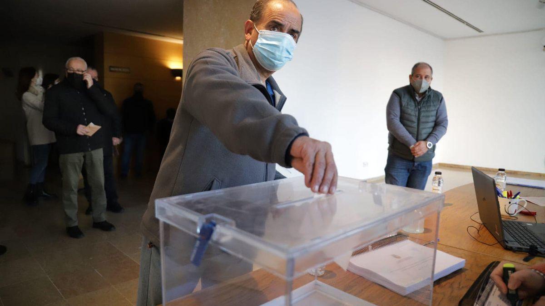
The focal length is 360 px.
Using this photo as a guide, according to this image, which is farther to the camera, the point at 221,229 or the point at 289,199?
the point at 289,199

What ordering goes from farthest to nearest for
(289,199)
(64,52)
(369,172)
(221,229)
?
1. (64,52)
2. (369,172)
3. (289,199)
4. (221,229)

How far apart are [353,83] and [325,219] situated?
5.44 m

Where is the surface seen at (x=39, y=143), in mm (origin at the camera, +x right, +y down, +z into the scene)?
(-2847, -122, 4375)

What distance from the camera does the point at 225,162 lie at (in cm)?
102

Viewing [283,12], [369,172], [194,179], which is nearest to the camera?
[194,179]

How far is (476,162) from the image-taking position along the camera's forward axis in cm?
835

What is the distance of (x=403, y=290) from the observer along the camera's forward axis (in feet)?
3.06

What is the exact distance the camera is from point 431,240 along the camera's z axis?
939 mm

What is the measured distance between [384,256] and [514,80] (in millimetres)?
8448

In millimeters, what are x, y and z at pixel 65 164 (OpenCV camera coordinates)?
(-1919, 110, 3318)

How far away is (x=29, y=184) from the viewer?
14.9ft

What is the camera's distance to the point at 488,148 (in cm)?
817

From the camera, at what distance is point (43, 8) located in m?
5.39

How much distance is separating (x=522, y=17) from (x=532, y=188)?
5.33 metres

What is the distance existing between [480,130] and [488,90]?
904 mm

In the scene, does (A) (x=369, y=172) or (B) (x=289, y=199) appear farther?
(A) (x=369, y=172)

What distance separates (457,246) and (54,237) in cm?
350

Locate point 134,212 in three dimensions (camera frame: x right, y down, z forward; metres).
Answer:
(-1.65, 0.71, 4.29)

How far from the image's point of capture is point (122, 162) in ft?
21.2

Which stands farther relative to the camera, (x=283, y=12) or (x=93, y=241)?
(x=93, y=241)

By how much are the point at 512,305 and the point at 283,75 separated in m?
3.80

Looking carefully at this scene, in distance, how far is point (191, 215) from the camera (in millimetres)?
661
